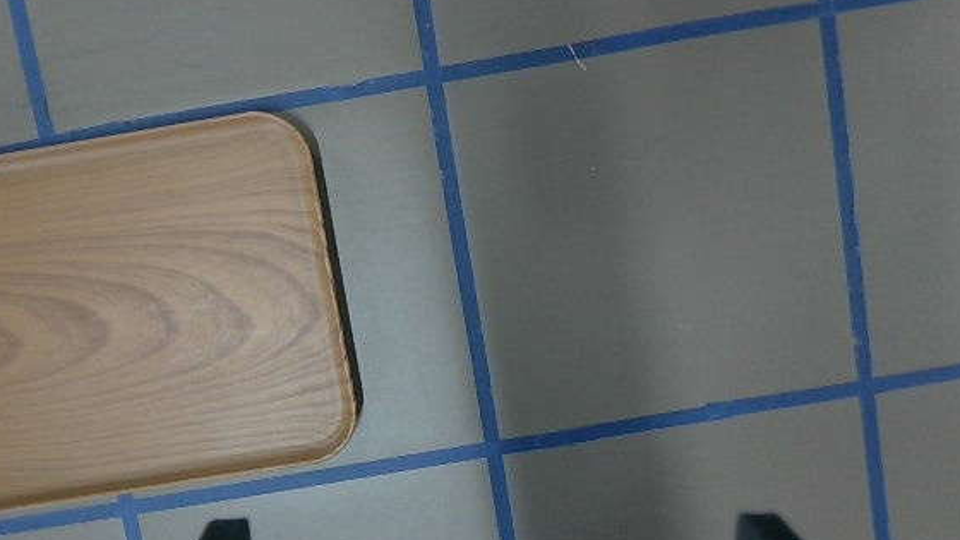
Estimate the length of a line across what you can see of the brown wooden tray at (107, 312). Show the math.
Actual span ≈ 22.4 cm
Opposite edges: (68, 144), (126, 488)
Span in pixels = √((126 - 68)² + (488 - 144)²) = 349 px
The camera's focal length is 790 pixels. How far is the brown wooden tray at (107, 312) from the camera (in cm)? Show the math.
Depth = focal length × actual span / span in pixels = 790 × 22.4 / 349 = 50.7 cm
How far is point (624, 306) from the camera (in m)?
0.505
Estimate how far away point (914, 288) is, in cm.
50.3
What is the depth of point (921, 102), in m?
0.490
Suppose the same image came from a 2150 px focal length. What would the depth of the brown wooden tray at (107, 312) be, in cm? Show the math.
Depth = focal length × actual span / span in pixels = 2150 × 22.4 / 349 = 138.0 cm
